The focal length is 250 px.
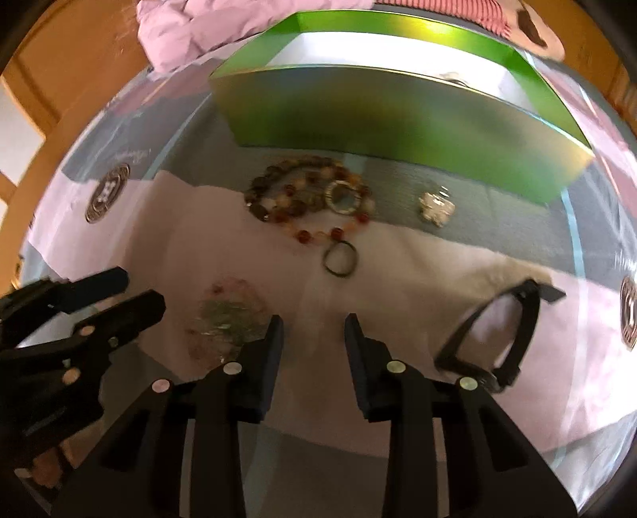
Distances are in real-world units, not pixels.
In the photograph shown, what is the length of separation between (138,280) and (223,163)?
0.114 metres

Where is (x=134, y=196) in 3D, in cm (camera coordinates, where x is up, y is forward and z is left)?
(6.2, 18.7, 17.7)

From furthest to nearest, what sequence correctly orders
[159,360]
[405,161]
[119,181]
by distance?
[119,181]
[405,161]
[159,360]

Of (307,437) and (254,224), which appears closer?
(307,437)

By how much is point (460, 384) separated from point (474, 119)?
137 millimetres

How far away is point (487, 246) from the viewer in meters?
0.129

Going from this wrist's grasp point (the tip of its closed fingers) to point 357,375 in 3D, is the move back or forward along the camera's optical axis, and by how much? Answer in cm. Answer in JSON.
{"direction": "back", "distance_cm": 4.5}

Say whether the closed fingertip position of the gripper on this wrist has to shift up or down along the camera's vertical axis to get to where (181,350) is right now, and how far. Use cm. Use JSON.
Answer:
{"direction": "down", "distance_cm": 2.0}

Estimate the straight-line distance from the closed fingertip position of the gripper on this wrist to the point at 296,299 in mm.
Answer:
19

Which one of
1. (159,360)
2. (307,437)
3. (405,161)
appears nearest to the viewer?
(307,437)

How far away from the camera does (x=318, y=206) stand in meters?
0.149

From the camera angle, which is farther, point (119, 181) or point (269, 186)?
point (119, 181)

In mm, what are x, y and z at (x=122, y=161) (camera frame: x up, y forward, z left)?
(123, 219, 241)

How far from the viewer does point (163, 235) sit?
0.159 meters

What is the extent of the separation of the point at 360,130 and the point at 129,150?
28.8 cm

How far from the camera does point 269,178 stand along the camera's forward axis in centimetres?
16.4

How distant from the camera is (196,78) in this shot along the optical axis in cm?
27.5

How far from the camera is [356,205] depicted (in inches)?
5.80

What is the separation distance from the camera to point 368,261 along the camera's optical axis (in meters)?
0.136

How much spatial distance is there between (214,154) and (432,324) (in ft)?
0.683

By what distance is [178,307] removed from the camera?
13.9cm

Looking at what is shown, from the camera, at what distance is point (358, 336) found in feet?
0.325

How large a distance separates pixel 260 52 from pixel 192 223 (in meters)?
0.168

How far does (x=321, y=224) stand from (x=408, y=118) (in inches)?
3.40

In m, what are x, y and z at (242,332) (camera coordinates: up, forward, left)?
(-0.041, 0.129, 0.041)

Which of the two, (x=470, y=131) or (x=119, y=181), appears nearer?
(x=470, y=131)

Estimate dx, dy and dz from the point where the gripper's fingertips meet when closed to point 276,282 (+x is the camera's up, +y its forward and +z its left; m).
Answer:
(0.023, 0.009, 0.023)
